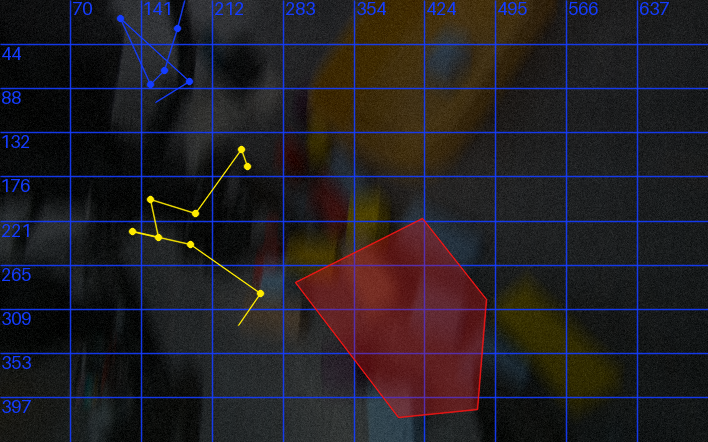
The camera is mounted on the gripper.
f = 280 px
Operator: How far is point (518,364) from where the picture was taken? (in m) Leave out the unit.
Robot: 0.16
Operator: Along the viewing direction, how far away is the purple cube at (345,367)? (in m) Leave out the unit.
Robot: 0.20
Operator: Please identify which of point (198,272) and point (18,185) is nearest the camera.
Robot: point (18,185)
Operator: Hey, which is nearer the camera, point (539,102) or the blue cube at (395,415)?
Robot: blue cube at (395,415)
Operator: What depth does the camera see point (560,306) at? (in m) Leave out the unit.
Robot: 0.19
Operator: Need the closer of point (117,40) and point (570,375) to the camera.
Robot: point (117,40)
